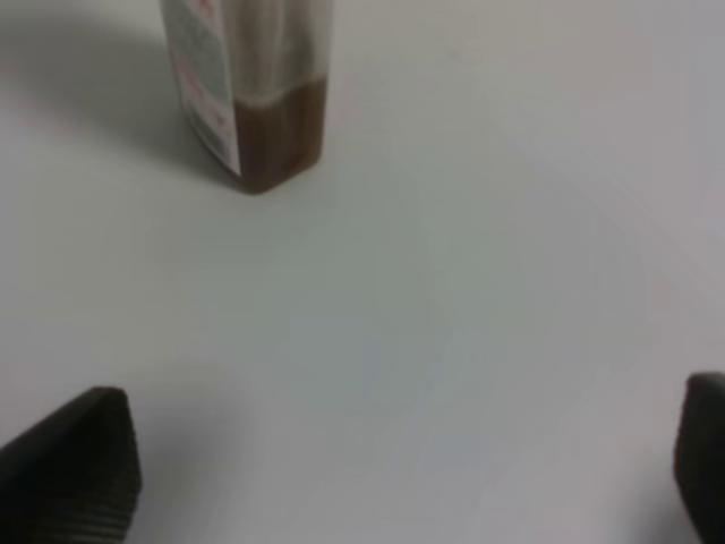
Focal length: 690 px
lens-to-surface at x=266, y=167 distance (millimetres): 230
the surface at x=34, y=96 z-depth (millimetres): 254
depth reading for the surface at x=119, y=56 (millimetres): 268
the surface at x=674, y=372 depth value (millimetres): 229
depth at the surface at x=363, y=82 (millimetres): 275
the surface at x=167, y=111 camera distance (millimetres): 257
